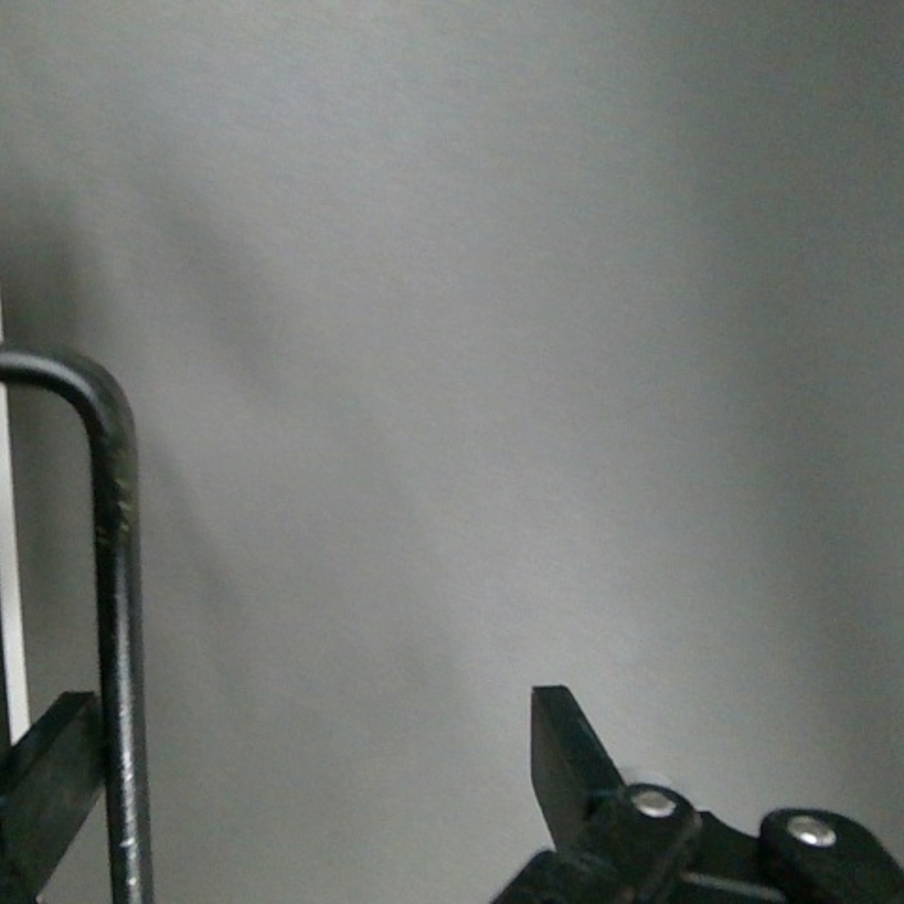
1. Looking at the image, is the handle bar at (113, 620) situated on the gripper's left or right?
left
